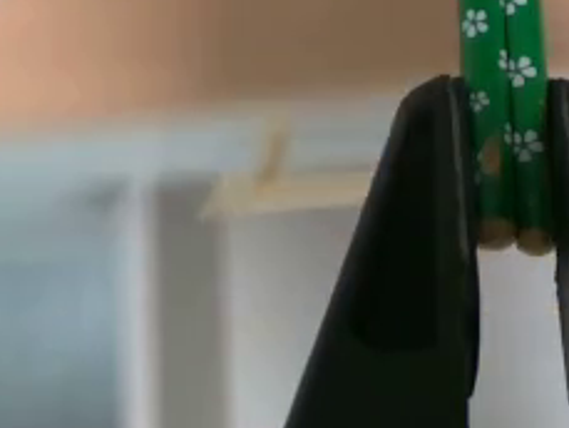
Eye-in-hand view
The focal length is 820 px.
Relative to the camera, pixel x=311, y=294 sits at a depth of 64.4 cm.
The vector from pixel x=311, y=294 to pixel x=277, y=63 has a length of 40.6 cm.
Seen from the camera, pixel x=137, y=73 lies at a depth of 26.1 cm.
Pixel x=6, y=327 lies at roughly 112.3 cm from the camera.
